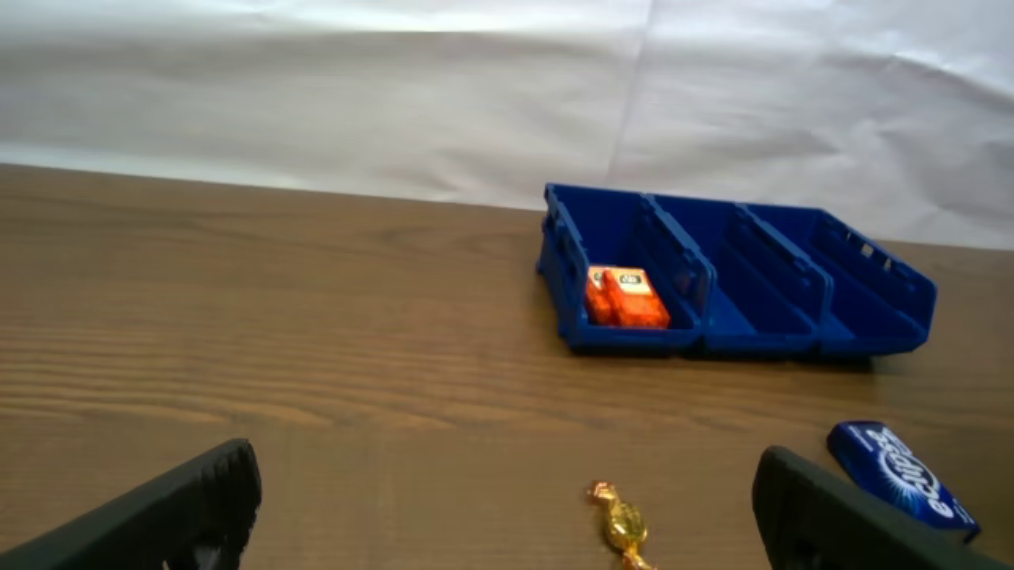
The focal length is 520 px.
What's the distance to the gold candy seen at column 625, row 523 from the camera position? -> 266 millimetres.
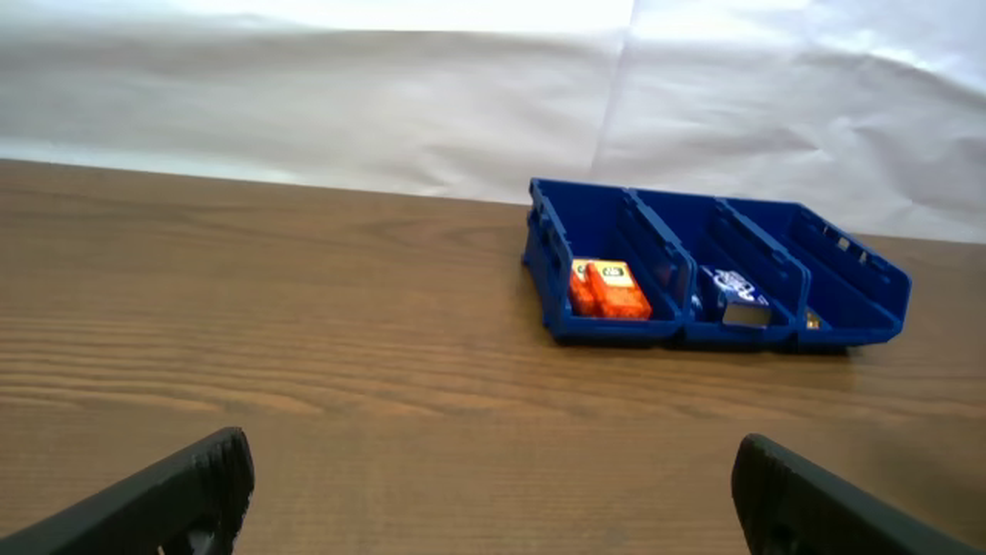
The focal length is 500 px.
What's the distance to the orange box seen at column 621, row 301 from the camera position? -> 385 millimetres.
